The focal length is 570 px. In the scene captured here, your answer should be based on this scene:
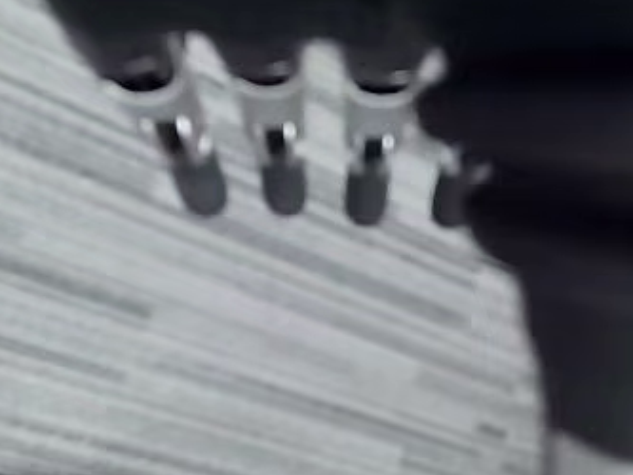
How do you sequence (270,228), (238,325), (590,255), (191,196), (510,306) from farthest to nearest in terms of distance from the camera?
1. (510,306)
2. (270,228)
3. (238,325)
4. (191,196)
5. (590,255)

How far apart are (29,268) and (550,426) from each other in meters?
0.546

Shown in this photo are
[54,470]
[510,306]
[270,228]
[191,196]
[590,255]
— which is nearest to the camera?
[590,255]

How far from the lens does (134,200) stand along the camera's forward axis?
598 millimetres

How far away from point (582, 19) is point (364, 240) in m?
0.619

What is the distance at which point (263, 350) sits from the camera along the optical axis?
1.958ft

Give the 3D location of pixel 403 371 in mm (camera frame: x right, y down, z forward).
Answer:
(100, 153, 642)

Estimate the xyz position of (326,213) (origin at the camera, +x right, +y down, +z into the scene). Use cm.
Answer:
(1.1, -2.6, 66.6)

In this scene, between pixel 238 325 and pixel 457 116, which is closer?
pixel 457 116

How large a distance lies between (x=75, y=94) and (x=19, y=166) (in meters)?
0.090

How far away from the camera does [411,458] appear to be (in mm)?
616

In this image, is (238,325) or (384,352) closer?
(238,325)

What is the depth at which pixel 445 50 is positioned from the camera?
0.070 metres

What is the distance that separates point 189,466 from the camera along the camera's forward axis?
0.541 metres

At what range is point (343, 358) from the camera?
0.622 m

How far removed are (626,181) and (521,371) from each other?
27.36 inches

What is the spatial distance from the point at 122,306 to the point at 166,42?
497 mm

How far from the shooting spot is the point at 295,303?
24.53 inches

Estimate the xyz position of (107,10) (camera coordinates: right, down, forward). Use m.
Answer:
(-0.028, -0.030, 0.086)

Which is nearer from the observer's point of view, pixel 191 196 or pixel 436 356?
pixel 191 196

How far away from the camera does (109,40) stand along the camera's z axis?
3.67 inches

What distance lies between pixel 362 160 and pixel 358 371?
48.3 cm

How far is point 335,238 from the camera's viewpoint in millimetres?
662
